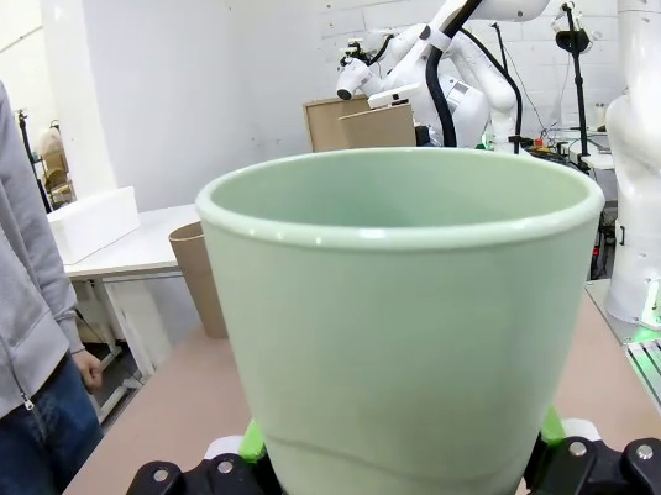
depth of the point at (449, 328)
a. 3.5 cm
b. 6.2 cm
b.
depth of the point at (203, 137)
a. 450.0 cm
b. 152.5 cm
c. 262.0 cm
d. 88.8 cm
c.
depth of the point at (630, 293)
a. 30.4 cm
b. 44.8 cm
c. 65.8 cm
c.
